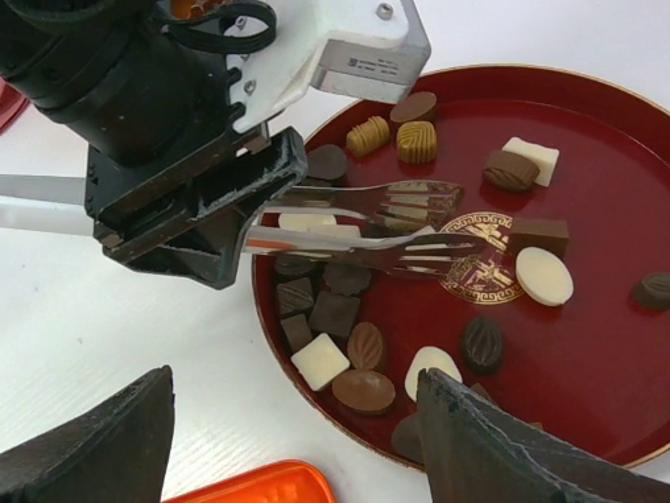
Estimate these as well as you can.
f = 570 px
| the chocolate at <362, 386> lateral side vs the fingertips | right |
| the round dark-red plate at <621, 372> lateral offset from jaws | right 19 cm |
| the round dark-red plate offset from fingertips along pointing direction | 10 cm |
